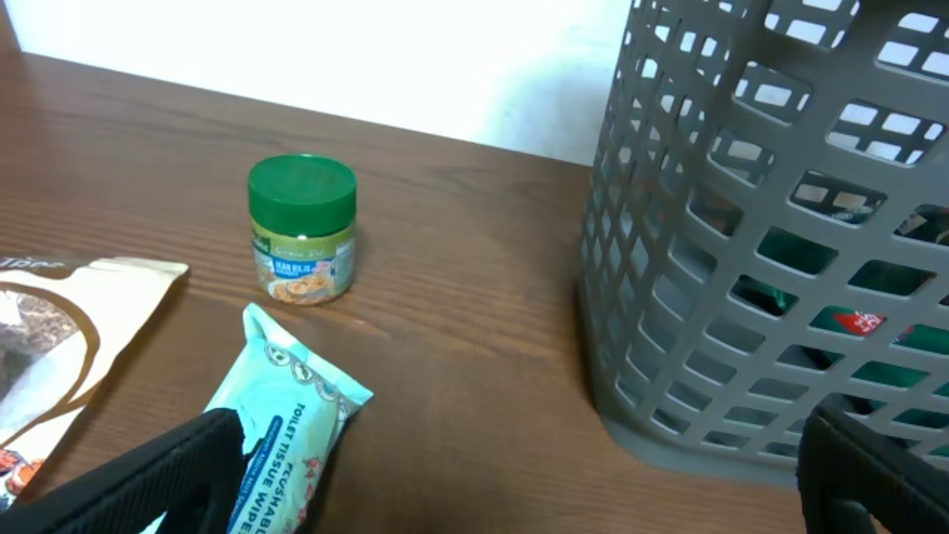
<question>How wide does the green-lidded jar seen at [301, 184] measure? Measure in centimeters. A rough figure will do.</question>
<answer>6 cm.</answer>
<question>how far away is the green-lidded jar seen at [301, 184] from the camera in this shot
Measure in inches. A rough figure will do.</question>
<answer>12 in.</answer>
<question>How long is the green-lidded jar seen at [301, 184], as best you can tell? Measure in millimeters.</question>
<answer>100 mm.</answer>
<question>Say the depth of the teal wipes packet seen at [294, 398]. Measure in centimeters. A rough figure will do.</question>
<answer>22 cm.</answer>
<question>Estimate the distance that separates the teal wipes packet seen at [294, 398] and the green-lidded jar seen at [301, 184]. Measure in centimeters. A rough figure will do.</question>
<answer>14 cm.</answer>
